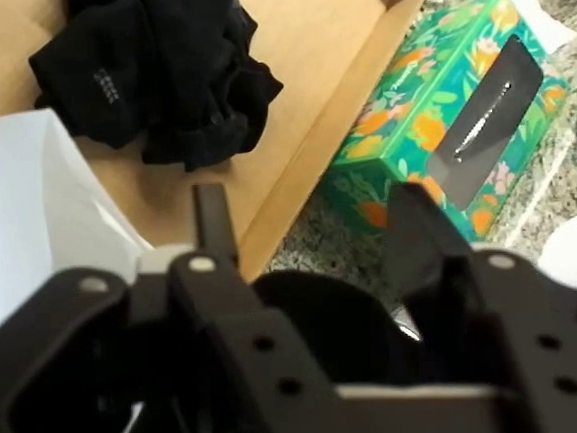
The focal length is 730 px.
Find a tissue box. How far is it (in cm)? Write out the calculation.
Pixel: (461, 109)
Endpoints: (379, 81), (525, 166)
Apparent size = √((525 - 379)² + (166 - 81)²) = 169 px
True size ≈ 14.0 cm
Distance = focal length · true size / apparent size = 730 · 14.0 / 169 = 60.5 cm
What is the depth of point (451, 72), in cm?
59.3
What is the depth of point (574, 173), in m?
0.618
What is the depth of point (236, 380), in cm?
9.1
